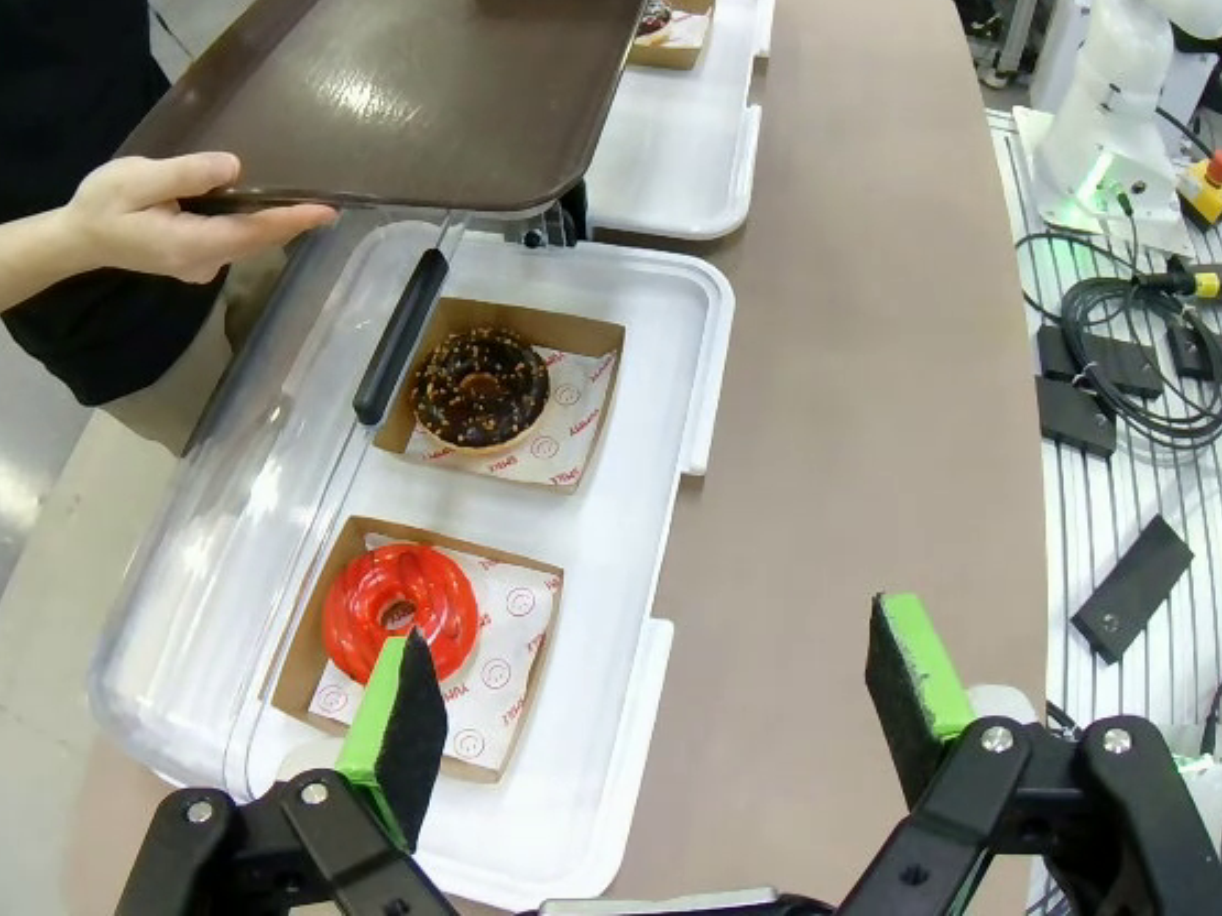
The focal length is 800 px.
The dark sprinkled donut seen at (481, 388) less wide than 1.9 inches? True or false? false
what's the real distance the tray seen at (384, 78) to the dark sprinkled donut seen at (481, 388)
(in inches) 8.4
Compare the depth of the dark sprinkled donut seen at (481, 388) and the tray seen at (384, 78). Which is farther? dark sprinkled donut
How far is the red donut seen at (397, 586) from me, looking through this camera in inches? 17.8
